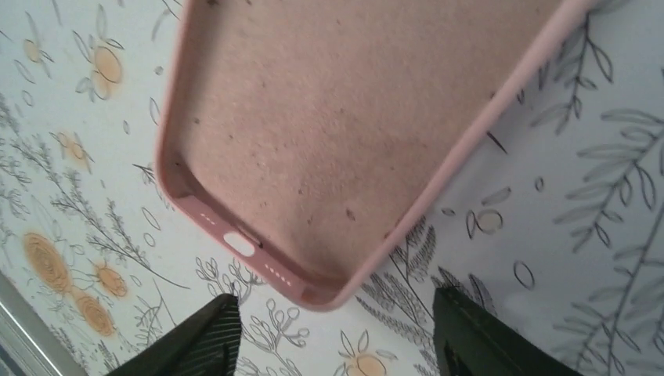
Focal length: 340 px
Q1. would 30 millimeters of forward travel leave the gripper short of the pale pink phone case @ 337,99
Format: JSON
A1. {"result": false}

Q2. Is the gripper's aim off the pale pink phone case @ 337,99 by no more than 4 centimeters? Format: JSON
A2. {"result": false}

